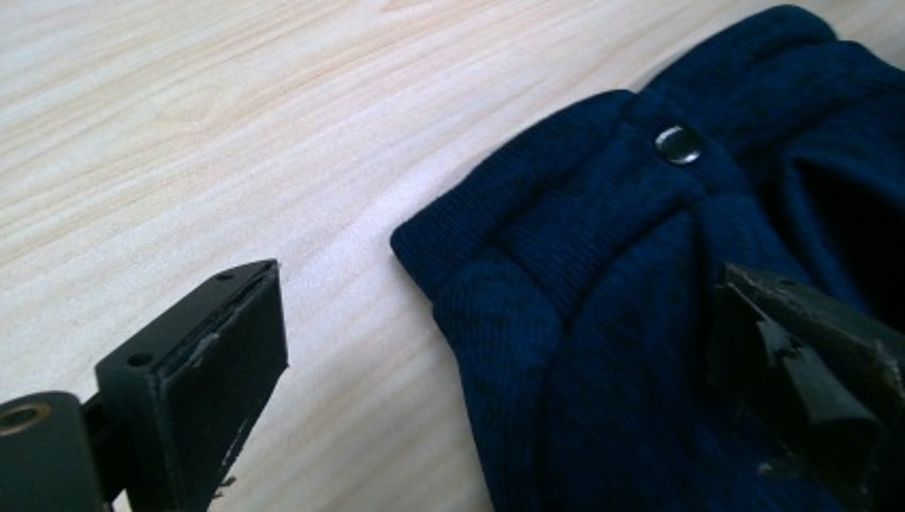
Prompt: So how far away from us is the metal snap in this picture (centimetres)?
Response: roughly 12.9 cm

Prompt: Distance from the metal snap at (679, 141) to the garment at (596, 278) (centimetres)?
Response: roughly 5.1 cm

Prompt: Width of the metal snap please. [centimetres]
Response: roughly 1.2 cm

